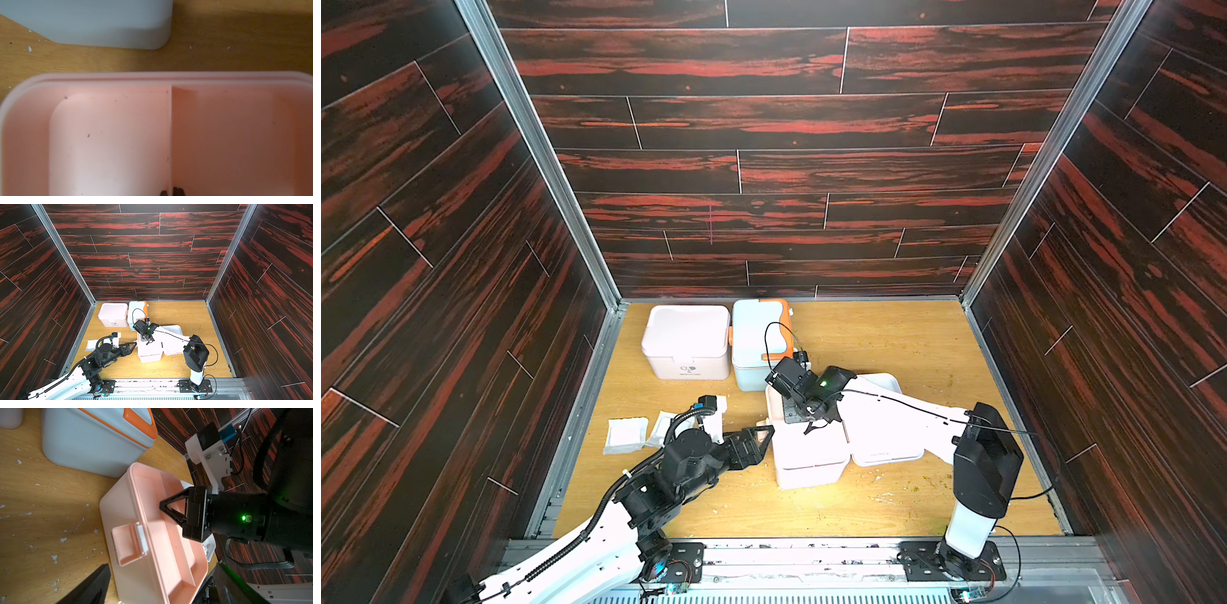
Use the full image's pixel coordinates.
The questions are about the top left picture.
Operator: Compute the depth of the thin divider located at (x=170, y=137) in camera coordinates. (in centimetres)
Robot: 9.6 cm from the camera.
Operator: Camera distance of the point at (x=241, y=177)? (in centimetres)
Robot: The point at (x=241, y=177) sits about 10.1 cm away.
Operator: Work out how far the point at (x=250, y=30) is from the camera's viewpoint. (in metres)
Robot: It's 0.201 m away.
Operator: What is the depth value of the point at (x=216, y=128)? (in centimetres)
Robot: 10.4 cm from the camera.
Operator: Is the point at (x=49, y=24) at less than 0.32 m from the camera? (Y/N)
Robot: Y
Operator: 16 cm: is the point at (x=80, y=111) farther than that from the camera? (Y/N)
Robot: N
